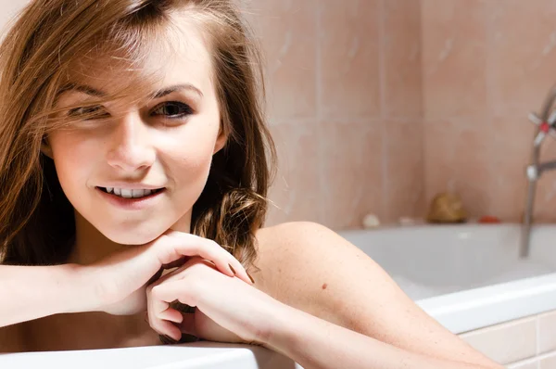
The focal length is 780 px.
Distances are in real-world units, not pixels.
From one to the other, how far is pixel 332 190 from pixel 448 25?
68cm

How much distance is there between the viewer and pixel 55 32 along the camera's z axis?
0.88 meters

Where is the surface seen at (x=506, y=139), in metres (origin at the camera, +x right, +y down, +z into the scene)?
(0.70, -0.14, 2.39)

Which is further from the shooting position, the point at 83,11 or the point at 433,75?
the point at 433,75

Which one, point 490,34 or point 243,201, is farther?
point 490,34

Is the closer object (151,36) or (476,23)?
(151,36)

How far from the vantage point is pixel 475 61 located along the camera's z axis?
2.45 metres

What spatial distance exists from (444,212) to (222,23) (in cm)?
154

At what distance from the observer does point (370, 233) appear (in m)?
2.26

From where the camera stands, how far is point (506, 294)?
1.15m

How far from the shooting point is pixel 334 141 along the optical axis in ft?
7.66

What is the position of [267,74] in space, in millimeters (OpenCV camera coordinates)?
(-29, -297, 2121)

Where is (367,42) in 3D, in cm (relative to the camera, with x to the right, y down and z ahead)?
(28, -44, 243)

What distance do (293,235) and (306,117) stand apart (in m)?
1.22

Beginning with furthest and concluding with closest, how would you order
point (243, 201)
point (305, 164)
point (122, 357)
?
point (305, 164) → point (243, 201) → point (122, 357)

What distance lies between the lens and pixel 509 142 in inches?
93.8

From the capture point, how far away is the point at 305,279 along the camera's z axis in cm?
101

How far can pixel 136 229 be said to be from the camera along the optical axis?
2.99 ft

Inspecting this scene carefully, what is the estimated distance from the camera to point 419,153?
2607 mm

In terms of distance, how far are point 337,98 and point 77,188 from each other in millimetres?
1506

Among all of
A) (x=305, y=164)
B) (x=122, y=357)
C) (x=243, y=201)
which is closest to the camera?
(x=122, y=357)

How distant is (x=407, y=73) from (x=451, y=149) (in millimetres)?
287

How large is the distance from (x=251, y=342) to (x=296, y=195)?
140 centimetres
